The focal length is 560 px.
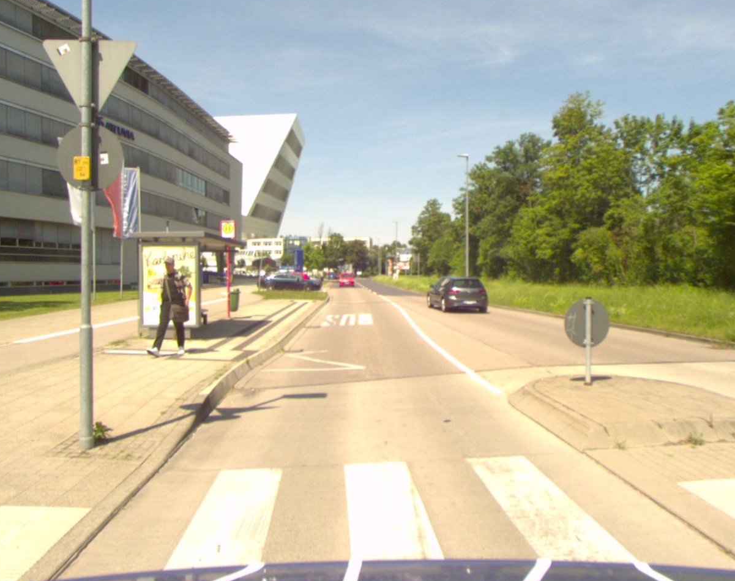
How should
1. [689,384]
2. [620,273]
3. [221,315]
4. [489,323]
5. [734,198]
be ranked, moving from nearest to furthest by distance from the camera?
[689,384] → [489,323] → [221,315] → [734,198] → [620,273]

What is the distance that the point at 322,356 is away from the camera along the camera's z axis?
12230 millimetres

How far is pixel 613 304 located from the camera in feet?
64.4

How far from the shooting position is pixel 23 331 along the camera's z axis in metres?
14.2

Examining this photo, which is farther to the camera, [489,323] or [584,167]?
[584,167]

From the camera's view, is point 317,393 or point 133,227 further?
point 133,227

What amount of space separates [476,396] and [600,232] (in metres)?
33.0

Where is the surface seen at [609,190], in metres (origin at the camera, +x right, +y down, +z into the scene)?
(21.05, -8.76, 49.02)

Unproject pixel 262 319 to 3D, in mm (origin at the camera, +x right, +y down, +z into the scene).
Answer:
(-3555, 964, 18686)

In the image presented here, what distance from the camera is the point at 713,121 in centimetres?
3986

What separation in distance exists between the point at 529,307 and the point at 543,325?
5.26 m

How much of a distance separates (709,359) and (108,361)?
11674mm

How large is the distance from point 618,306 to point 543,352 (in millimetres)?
8633

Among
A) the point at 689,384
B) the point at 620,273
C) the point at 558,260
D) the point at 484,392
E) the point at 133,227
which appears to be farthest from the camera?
the point at 558,260

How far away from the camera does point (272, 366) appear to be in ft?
35.7

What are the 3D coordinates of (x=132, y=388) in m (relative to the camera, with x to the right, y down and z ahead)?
(-3.24, 1.34, 7.61)

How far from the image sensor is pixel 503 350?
12.0 metres

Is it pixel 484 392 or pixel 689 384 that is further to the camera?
pixel 689 384

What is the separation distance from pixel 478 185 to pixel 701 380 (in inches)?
2723

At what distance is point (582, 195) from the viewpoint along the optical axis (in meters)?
41.8

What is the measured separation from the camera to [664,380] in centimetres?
887

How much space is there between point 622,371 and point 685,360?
8.32 feet

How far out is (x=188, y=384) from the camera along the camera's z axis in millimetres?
8076
